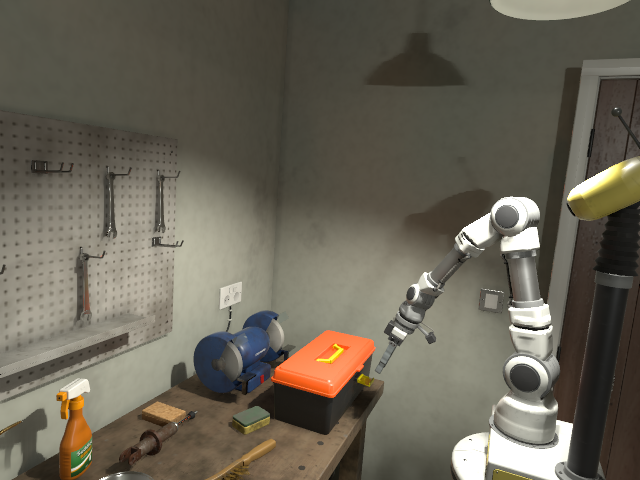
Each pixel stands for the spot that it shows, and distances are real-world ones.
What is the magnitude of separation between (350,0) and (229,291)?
4.237ft

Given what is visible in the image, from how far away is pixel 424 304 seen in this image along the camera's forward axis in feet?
3.91

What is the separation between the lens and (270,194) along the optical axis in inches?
77.11

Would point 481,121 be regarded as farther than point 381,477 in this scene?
No

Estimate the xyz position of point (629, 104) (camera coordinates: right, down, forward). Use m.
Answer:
(0.975, -0.427, 1.370)

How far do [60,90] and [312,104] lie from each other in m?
1.09

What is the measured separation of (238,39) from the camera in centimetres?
160.7

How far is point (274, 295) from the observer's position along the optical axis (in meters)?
2.08

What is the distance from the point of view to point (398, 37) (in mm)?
1735

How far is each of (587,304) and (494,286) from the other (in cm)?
31.5

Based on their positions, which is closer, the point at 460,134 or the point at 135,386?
the point at 135,386

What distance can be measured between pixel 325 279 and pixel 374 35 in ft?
3.44

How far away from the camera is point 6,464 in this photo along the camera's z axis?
100.1cm

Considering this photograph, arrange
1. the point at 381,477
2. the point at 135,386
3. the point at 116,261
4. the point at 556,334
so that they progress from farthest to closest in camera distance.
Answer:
the point at 381,477 > the point at 556,334 > the point at 135,386 > the point at 116,261

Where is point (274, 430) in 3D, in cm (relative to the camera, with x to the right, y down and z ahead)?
(-13.2, 55.2, 126.1)

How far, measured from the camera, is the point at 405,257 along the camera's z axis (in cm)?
180.9

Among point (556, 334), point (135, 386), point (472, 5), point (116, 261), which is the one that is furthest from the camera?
point (472, 5)

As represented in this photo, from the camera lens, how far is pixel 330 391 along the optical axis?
48.14 inches

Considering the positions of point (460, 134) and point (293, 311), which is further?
point (293, 311)

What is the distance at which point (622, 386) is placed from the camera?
1.45 metres

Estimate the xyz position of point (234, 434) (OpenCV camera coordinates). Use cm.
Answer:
(-24.1, 54.9, 122.7)

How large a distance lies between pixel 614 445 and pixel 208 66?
188.6 centimetres

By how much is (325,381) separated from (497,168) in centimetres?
101.8
